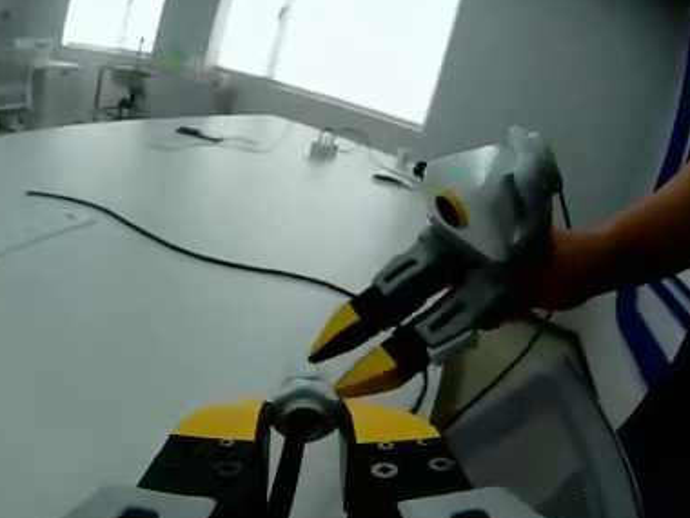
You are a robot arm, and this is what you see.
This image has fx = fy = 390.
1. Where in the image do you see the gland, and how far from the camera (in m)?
x=300, y=409, 0.1 metres
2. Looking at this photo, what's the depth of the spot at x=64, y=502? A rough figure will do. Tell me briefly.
It's roughly 0.2 metres from the lens.
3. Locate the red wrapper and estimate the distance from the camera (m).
There isn't a red wrapper in this view.
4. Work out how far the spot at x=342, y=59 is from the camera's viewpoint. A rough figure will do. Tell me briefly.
Roughly 2.4 metres from the viewpoint.
